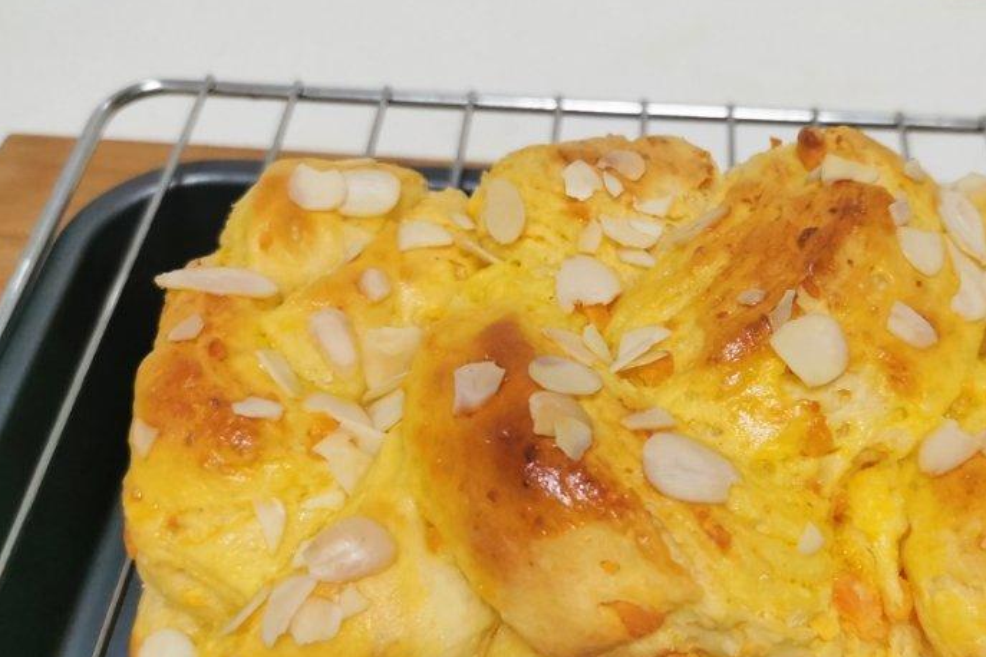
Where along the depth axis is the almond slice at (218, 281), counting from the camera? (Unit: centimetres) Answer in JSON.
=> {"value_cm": 28.2}
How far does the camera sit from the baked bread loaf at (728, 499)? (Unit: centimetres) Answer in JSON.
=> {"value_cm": 25.5}
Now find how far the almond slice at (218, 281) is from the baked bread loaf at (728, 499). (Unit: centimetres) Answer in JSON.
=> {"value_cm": 9.9}
